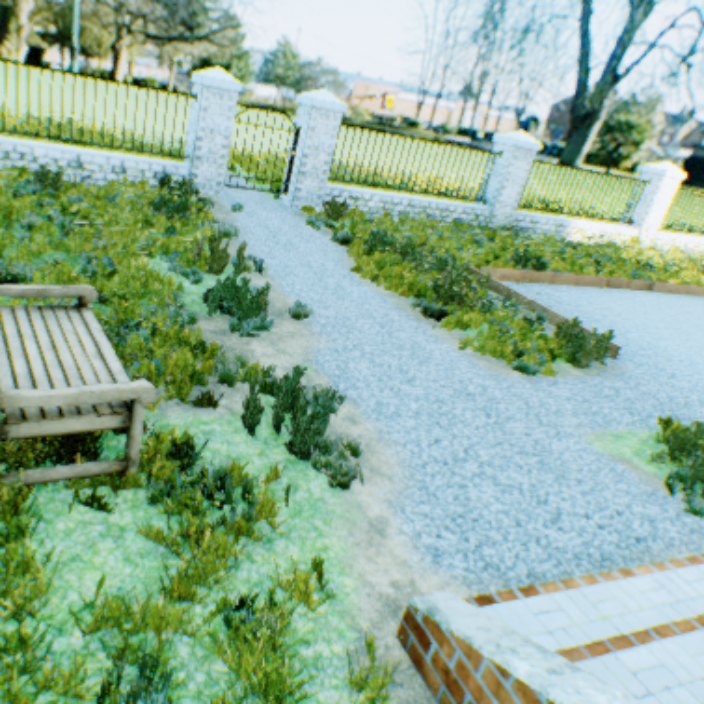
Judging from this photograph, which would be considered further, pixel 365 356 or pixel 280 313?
pixel 280 313

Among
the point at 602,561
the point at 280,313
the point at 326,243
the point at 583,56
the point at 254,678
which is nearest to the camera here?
the point at 254,678

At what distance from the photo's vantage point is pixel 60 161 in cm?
1068

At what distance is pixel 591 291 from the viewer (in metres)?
11.7

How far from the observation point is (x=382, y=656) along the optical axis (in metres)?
3.10

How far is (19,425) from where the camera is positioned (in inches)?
122

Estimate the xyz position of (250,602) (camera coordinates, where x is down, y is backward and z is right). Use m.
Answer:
(1.33, -3.15, -0.56)

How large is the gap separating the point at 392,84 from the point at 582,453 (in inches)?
2706

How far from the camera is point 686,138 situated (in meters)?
67.6

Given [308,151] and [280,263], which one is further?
[308,151]

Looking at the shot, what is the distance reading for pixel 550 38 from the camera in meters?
65.4

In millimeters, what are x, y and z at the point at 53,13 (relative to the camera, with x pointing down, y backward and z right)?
(-32291, -52733, -28626)

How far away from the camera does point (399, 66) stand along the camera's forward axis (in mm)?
66252

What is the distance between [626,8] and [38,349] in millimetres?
74857

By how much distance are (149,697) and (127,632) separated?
12.5 inches

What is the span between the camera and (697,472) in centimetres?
563

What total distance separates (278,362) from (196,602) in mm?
3099

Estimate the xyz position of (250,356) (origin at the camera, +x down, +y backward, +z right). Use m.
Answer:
(0.04, -5.87, -1.05)

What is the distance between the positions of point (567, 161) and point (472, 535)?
73839 millimetres

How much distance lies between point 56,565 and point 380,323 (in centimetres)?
526

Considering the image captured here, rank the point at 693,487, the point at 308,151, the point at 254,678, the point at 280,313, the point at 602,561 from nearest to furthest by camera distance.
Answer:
1. the point at 254,678
2. the point at 602,561
3. the point at 693,487
4. the point at 280,313
5. the point at 308,151

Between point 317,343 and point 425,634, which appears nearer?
point 425,634

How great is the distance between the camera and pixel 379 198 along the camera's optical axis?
14334 mm
